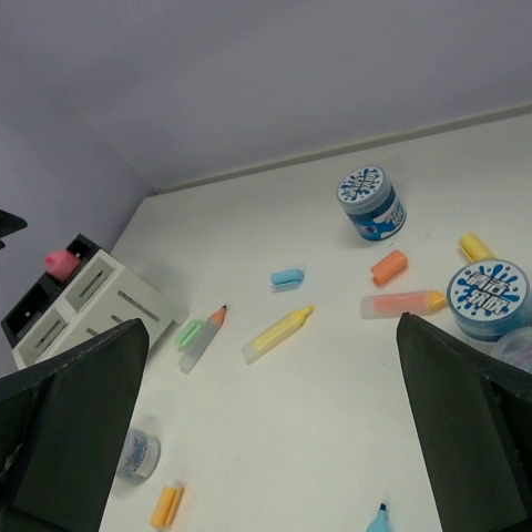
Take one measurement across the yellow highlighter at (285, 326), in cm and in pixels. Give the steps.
Real size ≈ 10.6 cm
Edges: (244, 357), (313, 307)
Size in the image = √((313 − 244)² + (357 − 307)²) = 85 px
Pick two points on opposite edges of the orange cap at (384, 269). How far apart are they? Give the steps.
Real size ≈ 4.5 cm
Edges: (372, 279), (405, 255)
Size in the image = √((405 − 372)² + (279 − 255)²) = 41 px
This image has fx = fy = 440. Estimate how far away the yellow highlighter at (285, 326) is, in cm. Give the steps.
Depth = focal length × real size / size in the image = 440 × 10.6 / 85 = 54.9 cm
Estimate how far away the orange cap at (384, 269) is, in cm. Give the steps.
Depth = focal length × real size / size in the image = 440 × 4.5 / 41 = 48.3 cm
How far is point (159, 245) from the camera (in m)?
0.837
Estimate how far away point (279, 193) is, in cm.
72.2
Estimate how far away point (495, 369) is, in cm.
9.4
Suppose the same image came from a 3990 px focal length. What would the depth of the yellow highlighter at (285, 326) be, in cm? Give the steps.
Depth = focal length × real size / size in the image = 3990 × 10.6 / 85 = 497.6 cm
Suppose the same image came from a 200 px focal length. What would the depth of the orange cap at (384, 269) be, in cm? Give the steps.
Depth = focal length × real size / size in the image = 200 × 4.5 / 41 = 22.0 cm
